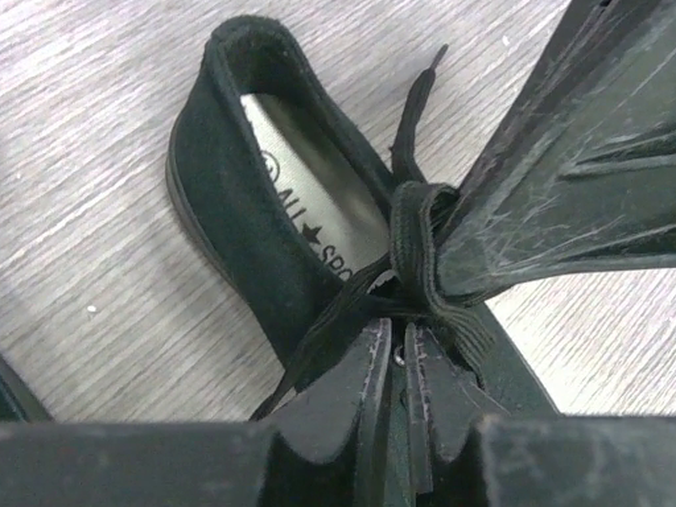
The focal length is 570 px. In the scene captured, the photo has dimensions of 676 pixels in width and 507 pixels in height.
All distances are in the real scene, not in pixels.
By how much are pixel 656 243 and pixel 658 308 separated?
17.7 centimetres

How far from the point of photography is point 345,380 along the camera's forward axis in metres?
0.102

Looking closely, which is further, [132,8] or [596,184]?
[132,8]

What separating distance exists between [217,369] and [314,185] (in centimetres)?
7.4

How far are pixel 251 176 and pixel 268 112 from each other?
0.135ft

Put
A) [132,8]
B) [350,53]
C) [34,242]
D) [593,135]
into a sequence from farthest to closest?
[350,53] > [132,8] > [34,242] > [593,135]

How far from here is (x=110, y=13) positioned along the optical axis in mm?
218

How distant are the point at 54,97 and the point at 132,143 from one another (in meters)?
0.029

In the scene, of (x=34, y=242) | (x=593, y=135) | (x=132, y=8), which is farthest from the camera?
(x=132, y=8)

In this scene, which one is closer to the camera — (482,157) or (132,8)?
(482,157)

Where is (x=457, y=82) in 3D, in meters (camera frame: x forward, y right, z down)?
(0.252, 0.054, -0.076)

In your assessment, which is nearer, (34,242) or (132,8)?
(34,242)

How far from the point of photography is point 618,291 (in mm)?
257

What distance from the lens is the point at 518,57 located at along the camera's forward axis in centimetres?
26.3

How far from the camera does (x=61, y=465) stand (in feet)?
0.114

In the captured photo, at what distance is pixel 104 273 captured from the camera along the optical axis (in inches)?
8.01

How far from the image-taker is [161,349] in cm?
20.4

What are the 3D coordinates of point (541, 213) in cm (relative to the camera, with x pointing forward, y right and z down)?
(11.3, 4.2, -0.8)

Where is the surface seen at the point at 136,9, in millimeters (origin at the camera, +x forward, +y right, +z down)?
(221, -73, -90)

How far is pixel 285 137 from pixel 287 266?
5.4cm

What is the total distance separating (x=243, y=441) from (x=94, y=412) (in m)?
0.179

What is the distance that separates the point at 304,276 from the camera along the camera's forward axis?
162mm

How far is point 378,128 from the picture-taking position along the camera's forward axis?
0.238 meters
